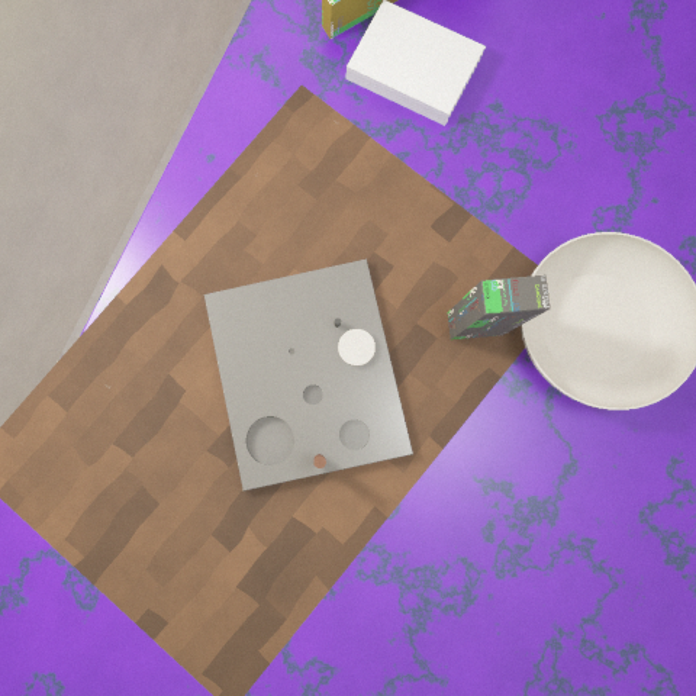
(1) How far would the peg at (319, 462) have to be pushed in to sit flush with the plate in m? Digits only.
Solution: 0.059
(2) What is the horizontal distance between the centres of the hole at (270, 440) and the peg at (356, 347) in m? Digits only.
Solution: 0.127
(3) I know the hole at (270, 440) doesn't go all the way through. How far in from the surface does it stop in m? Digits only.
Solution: 0.011
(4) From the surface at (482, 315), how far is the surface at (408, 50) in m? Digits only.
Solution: 0.325
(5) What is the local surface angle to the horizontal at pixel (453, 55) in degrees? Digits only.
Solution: 0
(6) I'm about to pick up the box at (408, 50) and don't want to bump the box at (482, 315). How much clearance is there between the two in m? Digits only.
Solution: 0.204
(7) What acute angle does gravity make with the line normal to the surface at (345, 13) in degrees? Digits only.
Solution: 90
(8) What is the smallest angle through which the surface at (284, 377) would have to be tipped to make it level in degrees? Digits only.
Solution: 0
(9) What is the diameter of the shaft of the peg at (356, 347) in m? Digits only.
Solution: 0.037
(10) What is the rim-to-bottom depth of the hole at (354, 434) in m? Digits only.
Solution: 0.005
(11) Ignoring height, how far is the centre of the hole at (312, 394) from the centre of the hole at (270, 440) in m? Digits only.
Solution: 0.063
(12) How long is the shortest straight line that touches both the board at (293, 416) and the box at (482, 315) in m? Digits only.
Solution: 0.066
